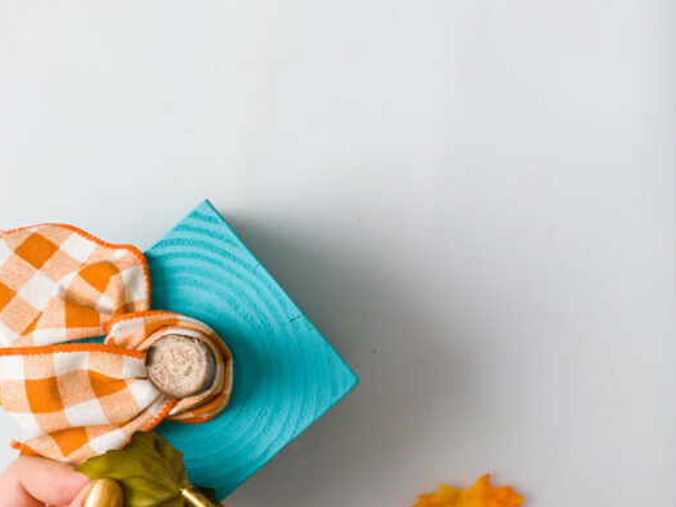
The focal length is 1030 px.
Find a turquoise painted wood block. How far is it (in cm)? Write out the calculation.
Pixel: (255, 346)
Endpoints: (202, 203), (274, 455)
Apparent span = √((274 − 202)² + (455 − 203)²) = 262 px
True span ≈ 11.0 cm
Depth = focal length × true span ÷ apparent span = 1030 × 11.0 ÷ 262 = 43.2 cm
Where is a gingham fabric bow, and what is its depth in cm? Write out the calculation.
Pixel: (68, 369)
Endpoints: (1, 236), (155, 422)
Apparent span = √((155 − 1)² + (422 − 236)²) = 241 px
True span ≈ 10.0 cm
Depth = focal length × true span ÷ apparent span = 1030 × 10.0 ÷ 241 = 42.7 cm
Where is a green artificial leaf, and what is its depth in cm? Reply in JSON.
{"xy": [153, 498], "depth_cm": 39.6}
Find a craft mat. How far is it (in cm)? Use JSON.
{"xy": [143, 112], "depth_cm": 50.6}
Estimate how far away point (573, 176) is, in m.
0.505
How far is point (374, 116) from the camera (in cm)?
50.4
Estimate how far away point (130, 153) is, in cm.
50.5
